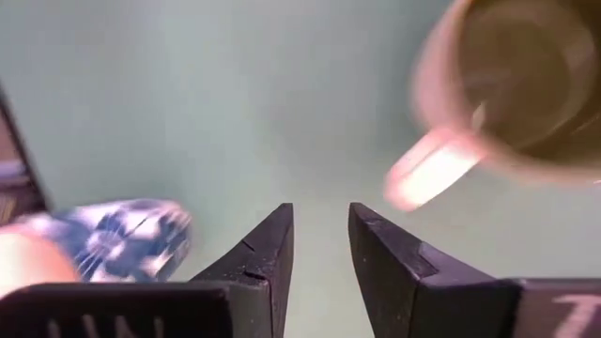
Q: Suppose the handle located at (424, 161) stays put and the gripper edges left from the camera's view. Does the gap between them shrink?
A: no
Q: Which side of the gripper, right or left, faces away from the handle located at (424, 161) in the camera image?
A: left
